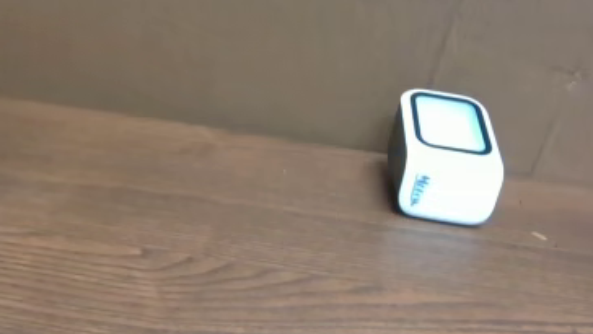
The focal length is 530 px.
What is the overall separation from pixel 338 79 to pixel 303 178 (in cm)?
13.6

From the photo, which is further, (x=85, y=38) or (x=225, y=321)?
(x=85, y=38)

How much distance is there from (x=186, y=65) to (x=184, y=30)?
4.0cm

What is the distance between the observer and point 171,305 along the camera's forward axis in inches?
13.52

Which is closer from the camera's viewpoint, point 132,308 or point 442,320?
point 132,308

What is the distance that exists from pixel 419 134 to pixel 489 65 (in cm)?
15.1

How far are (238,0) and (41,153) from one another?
26.3 cm

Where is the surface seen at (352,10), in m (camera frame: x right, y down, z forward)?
(0.057, -0.164, 0.583)

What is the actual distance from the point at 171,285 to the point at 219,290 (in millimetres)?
34

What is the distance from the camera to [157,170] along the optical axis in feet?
1.662

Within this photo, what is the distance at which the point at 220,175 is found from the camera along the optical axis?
1.709 ft

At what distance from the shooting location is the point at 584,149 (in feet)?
2.124

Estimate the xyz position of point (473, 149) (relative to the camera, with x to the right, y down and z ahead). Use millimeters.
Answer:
(162, -16, 516)

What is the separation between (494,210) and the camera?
1.837 ft

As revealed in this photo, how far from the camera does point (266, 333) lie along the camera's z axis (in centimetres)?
34.0

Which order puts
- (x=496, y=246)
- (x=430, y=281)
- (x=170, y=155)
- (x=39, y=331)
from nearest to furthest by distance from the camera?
(x=39, y=331)
(x=430, y=281)
(x=496, y=246)
(x=170, y=155)

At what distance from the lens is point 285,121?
639 millimetres

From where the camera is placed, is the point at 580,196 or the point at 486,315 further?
the point at 580,196

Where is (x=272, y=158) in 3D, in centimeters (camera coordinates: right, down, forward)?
(-2.7, -0.8, 57.7)

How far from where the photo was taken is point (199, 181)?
19.78 inches

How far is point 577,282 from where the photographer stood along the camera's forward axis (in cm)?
46.9

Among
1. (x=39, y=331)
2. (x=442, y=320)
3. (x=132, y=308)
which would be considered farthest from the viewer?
(x=442, y=320)

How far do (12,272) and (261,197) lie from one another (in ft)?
0.751
